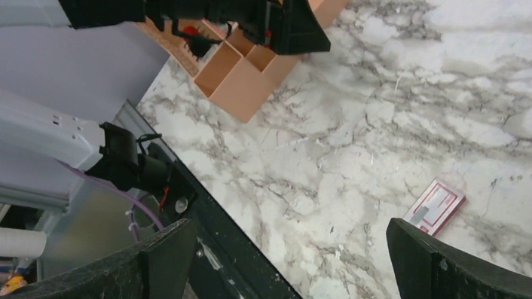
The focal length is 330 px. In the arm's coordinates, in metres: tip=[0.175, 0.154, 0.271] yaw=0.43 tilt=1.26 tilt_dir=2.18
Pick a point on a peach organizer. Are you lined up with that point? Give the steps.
Peach organizer: pixel (239, 74)
Spot straight below the gripper: (415, 267)
Gap right in the image ≈ -0.207 m
Gap up in the image ≈ 0.287 m
Image right, in the arm's axes = (cos(yaw), sin(yaw)) = (cos(0.43), sin(0.43)) = (0.909, 0.417)
Image up, in the arm's axes = (-sin(yaw), cos(yaw)) = (-0.417, 0.909)
Move = gap right × image right + gap up × image up = -0.207 × (0.909, 0.417) + 0.287 × (-0.417, 0.909) = (-0.308, 0.175) m
New position = tip + move = (0.175, 0.154) + (-0.308, 0.175) = (-0.133, 0.329) m
Length of the move = √((-0.308)² + 0.175²) = 0.354 m
Lined up (within 0.02 m)? 0.354 ≥ 0.02, so no
